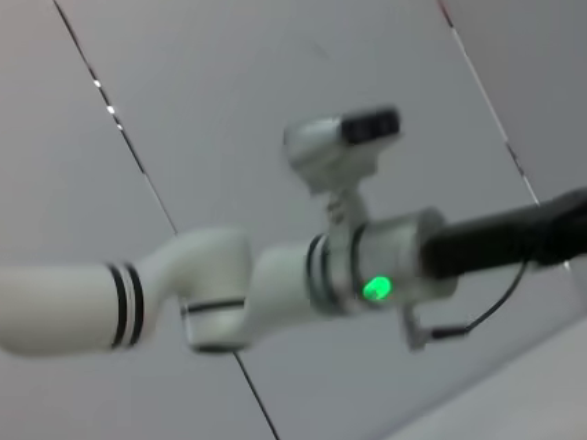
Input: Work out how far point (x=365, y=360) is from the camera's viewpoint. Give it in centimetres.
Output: 93.9 centimetres
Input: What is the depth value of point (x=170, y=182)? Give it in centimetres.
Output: 90.4 centimetres
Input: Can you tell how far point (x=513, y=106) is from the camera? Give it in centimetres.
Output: 95.0 centimetres
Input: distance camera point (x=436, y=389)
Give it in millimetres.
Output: 952 millimetres
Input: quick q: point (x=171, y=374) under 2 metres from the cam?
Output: yes
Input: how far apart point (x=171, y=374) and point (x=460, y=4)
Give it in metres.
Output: 0.523 metres
